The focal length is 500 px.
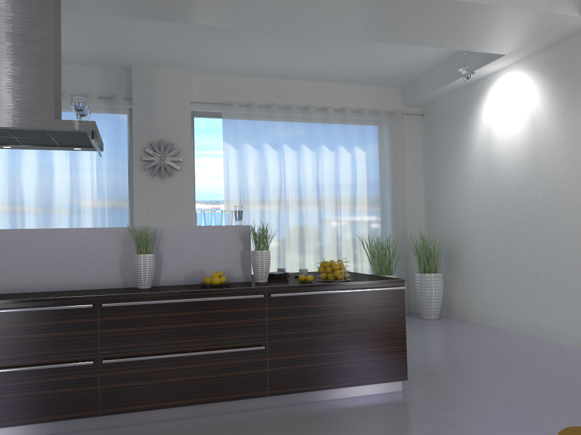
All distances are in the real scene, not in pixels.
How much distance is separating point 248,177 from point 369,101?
7.42 feet

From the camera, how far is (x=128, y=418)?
3278 mm

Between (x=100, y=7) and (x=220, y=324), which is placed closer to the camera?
(x=220, y=324)

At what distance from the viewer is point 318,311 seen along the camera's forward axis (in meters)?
3.62

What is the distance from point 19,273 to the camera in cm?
350

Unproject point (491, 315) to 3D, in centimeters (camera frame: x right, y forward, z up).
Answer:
(256, 642, -126)

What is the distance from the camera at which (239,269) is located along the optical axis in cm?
395

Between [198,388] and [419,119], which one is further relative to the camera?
[419,119]

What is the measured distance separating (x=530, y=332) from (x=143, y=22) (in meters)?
5.48

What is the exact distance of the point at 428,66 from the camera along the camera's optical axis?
6.89 m

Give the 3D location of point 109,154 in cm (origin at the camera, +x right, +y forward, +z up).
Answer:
(-235, 653, 82)

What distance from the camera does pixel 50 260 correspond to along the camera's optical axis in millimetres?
3565

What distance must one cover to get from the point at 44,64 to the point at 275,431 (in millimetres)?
3032

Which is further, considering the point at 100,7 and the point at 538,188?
the point at 538,188

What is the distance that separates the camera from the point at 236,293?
346cm

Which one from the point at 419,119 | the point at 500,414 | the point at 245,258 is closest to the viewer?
the point at 500,414

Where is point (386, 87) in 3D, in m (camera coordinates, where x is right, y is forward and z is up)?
(1.48, 7.80, 2.02)

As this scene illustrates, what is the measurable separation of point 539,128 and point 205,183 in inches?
167

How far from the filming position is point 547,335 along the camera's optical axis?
18.1 feet

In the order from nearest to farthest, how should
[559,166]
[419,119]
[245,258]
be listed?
[245,258] → [559,166] → [419,119]

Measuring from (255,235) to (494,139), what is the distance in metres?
3.90

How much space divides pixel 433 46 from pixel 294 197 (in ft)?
9.15

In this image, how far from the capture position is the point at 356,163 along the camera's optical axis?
755 cm
